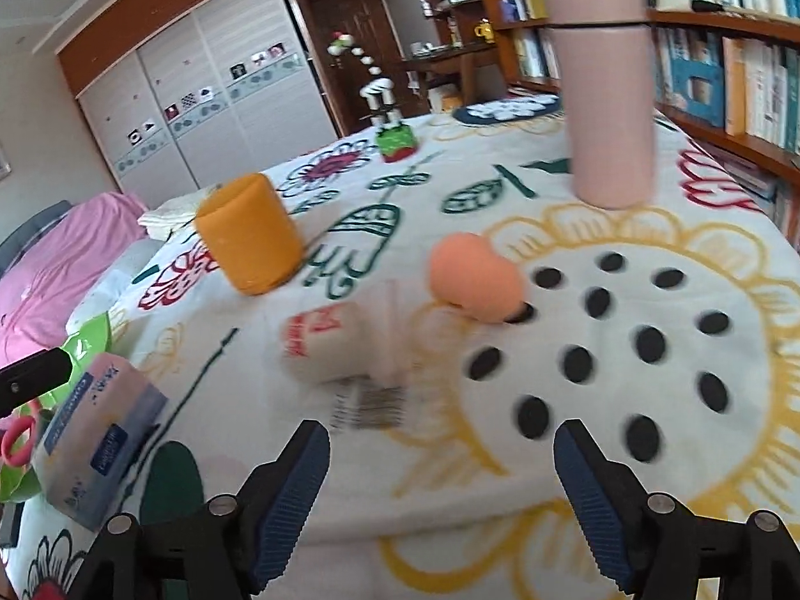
After a 90-degree counterclockwise rotation of the image, is the pink bottle at x=595, y=13 positioned above or below the peach egg-shaped makeup sponge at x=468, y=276? Above.
If the image were flipped so that left becomes right, which side of the peach egg-shaped makeup sponge would the pink bottle at x=595, y=13 be on, right or left? Left.
